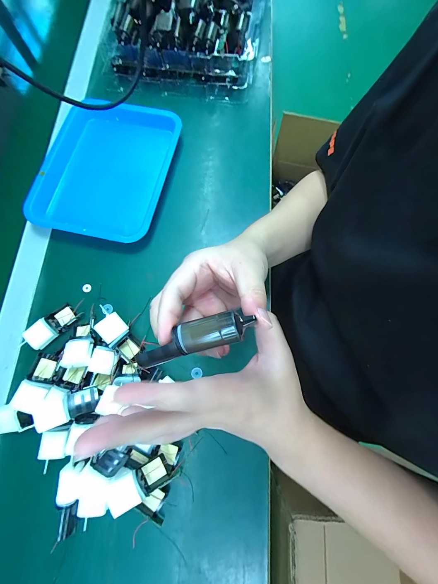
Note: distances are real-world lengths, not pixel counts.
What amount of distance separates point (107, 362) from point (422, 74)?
0.453 metres

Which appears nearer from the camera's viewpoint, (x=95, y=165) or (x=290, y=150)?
(x=95, y=165)

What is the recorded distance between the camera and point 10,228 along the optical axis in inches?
40.40

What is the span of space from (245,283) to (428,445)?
20.9 cm

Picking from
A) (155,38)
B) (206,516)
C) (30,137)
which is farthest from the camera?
(30,137)

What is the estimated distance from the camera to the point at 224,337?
0.184 m

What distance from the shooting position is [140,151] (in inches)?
20.05

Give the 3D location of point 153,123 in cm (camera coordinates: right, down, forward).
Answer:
(-13.0, -33.5, 49.7)

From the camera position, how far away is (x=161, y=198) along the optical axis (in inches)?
17.39

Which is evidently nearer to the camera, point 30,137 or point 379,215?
point 379,215

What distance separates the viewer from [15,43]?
872mm

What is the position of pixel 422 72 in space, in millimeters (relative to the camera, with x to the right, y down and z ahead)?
(154, -167, 190)

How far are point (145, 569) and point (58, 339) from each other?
1.097 feet

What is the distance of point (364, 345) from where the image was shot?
27.3 cm

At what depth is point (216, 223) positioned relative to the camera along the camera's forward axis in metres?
0.460

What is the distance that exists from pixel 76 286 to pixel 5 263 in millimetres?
949

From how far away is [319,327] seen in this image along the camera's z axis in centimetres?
33.9

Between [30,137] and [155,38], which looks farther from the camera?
[30,137]

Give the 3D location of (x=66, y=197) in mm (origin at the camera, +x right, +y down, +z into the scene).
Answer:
(-284, -177, 467)

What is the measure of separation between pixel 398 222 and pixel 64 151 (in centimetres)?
56.1

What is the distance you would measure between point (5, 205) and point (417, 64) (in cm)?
125.1

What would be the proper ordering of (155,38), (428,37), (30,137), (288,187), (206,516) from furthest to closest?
(288,187) → (30,137) → (155,38) → (206,516) → (428,37)

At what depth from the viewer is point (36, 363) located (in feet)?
1.187
